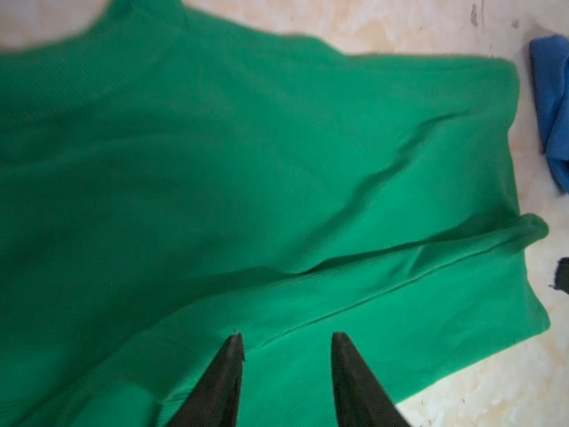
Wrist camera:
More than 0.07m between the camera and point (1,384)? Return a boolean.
true

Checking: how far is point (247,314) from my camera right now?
It's about 14.5cm away.

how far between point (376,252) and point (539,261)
About 23.3cm, straight-line.

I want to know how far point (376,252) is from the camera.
Its depth is about 18.2cm.

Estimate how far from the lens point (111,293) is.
Approximately 12.3cm.

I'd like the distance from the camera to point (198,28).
14.7cm.

